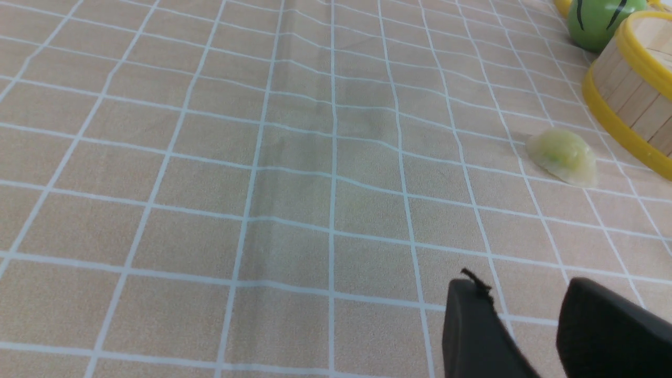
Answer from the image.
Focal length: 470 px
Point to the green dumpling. 563,156
